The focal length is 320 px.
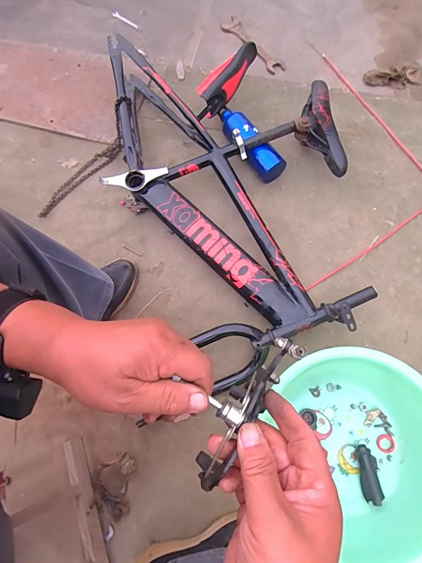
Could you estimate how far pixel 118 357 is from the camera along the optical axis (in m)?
0.232

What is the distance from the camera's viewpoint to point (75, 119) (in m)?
0.874

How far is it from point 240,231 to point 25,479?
70.7 cm

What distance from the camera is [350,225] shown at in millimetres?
791

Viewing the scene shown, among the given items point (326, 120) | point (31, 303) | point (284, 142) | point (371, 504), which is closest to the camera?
point (31, 303)

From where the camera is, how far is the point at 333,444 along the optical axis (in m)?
0.669

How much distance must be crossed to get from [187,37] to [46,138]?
49.2 cm

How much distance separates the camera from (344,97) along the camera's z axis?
88.6 cm

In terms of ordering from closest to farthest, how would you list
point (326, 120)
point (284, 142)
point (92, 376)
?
point (92, 376) < point (326, 120) < point (284, 142)

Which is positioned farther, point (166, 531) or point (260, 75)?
point (260, 75)

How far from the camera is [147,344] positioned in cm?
24.0

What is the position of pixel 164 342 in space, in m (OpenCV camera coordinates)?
(-0.035, 0.046, 0.245)

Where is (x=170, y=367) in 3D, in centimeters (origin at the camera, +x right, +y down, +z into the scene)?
(-3.0, 6.4, 24.1)

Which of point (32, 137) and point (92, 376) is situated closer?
point (92, 376)

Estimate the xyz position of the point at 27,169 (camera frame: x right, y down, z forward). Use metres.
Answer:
(-0.481, -0.294, 0.850)

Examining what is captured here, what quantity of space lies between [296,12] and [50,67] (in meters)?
0.719

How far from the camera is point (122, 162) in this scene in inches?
33.02

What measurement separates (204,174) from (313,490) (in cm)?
75.2

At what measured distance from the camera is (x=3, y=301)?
0.251m

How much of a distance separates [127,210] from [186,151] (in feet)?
0.734

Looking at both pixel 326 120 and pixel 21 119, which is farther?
pixel 21 119

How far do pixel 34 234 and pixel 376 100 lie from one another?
0.920 m

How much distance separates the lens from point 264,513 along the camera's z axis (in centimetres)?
19.9
